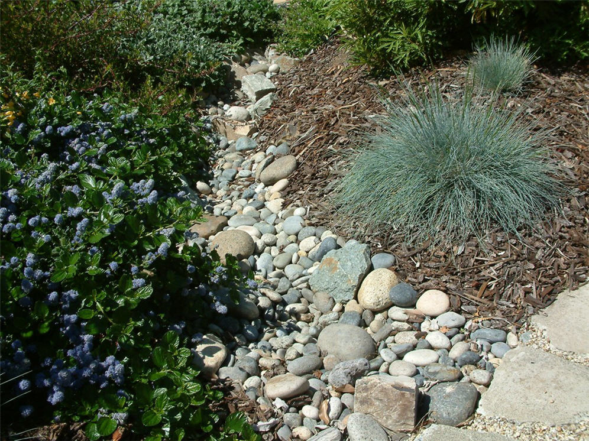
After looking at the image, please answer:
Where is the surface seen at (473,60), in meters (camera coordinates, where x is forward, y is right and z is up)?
(4.81, 1.55, 1.38)

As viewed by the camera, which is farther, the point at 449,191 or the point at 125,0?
the point at 125,0

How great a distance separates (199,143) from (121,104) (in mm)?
844

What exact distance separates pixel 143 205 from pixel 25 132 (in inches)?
54.7

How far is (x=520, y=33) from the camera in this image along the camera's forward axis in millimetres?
4879

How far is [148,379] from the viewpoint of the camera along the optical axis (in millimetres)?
2402

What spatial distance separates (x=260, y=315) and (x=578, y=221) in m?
2.16

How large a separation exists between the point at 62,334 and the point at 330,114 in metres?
3.17

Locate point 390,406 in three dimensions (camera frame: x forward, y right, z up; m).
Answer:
(2.67, 0.46, -0.89)

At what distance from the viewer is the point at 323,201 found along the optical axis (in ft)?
14.0

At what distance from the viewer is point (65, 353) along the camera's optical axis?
2439mm

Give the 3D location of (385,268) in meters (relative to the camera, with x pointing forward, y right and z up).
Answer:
(3.65, 0.60, -0.32)

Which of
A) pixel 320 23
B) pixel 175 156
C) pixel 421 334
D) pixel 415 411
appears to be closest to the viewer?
pixel 415 411

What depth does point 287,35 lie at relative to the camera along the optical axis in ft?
21.9

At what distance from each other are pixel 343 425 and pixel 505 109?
9.38ft

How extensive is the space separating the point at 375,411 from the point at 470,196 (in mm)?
1629

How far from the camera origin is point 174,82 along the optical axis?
5.77 m

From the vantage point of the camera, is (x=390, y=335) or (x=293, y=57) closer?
(x=390, y=335)

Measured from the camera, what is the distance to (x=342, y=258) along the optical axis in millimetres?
3721

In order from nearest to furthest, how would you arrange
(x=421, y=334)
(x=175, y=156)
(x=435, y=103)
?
(x=421, y=334) → (x=435, y=103) → (x=175, y=156)

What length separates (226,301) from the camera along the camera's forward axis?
3.36 meters

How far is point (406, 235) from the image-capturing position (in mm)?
3758
